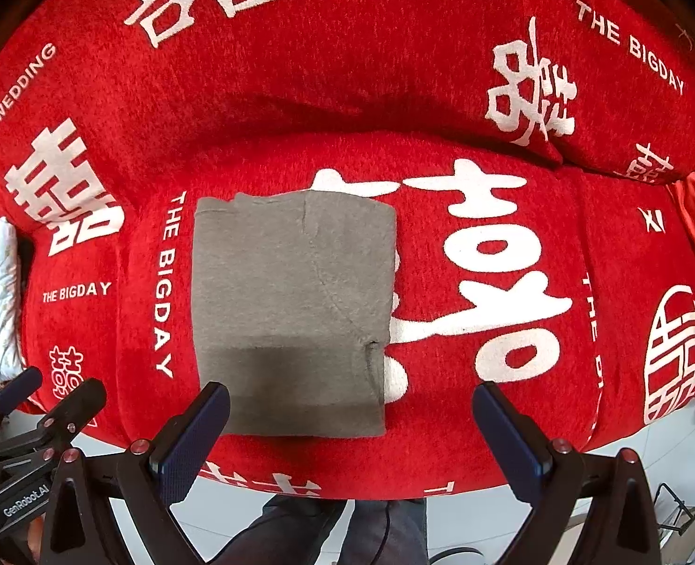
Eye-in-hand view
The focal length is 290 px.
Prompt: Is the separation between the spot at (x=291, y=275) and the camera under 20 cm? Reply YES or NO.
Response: NO

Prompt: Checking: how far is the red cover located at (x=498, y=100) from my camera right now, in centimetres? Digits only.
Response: 28.0

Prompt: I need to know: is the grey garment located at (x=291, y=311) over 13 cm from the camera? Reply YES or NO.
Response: YES

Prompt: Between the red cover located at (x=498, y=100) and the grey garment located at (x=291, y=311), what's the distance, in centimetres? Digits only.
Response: 36.5

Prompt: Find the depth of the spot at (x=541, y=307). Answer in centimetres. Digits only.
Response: 30.4

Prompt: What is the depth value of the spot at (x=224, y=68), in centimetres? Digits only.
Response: 25.8

